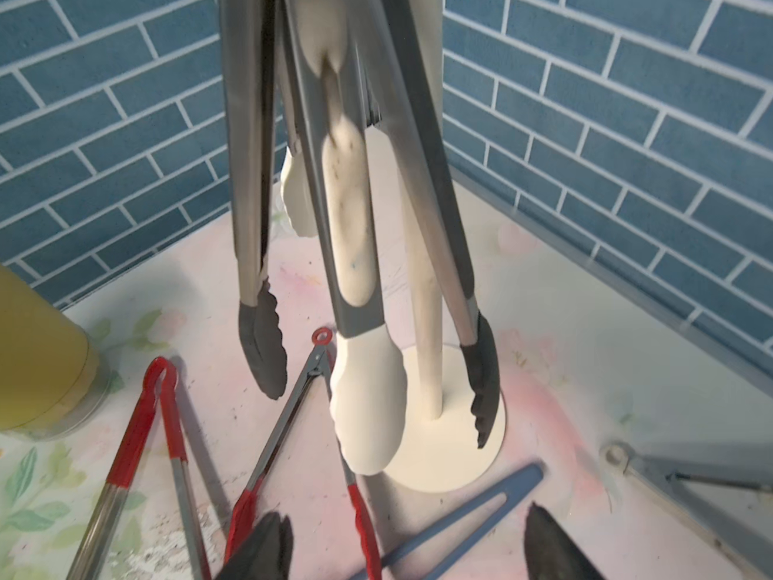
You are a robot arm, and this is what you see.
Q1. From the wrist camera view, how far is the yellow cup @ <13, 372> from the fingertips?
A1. 402 mm

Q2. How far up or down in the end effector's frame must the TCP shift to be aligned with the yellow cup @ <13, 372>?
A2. 113 mm down

